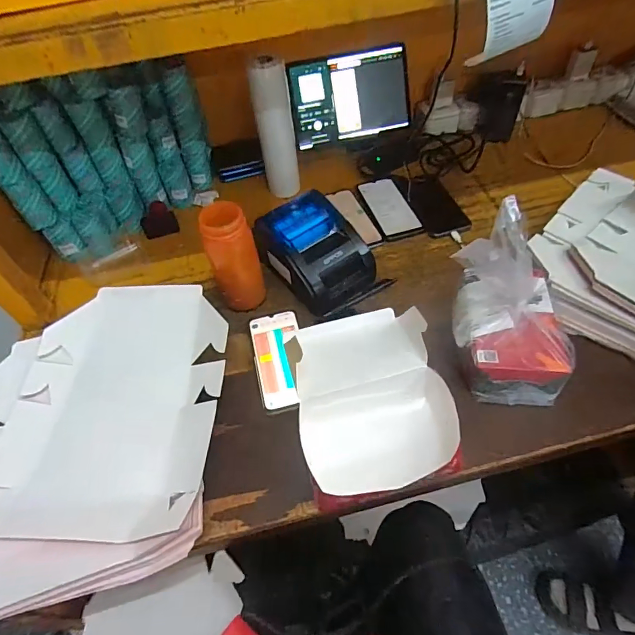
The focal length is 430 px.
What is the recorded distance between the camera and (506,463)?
0.536 metres

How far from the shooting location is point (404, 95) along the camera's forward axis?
3.003 feet

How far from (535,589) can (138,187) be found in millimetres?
1315

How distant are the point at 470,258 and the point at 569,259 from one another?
0.294 m

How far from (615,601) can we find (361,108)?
1280 millimetres

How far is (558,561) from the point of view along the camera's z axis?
3.526 ft

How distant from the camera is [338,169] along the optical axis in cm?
92.7

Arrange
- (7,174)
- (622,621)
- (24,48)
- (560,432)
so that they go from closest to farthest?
1. (24,48)
2. (7,174)
3. (560,432)
4. (622,621)

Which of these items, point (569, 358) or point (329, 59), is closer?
point (569, 358)

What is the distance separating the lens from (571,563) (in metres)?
1.061

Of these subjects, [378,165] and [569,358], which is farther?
[378,165]

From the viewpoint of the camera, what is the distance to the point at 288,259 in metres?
0.656

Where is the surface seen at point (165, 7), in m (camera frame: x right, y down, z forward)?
(-0.151, -0.308, 0.426)

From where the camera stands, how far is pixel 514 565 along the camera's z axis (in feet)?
3.659

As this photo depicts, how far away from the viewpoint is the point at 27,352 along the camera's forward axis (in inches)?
24.09

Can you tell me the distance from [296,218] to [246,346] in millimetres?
219

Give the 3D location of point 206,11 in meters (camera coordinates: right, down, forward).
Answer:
(-0.112, -0.308, 0.430)

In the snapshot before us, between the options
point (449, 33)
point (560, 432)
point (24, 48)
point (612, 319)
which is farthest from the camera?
point (449, 33)

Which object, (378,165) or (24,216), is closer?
(24,216)

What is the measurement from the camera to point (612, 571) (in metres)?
1.041

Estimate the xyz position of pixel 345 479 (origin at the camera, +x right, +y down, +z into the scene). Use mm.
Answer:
(30, 175, 462)

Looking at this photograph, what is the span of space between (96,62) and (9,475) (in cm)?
49.0

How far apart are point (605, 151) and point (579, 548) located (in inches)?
37.14
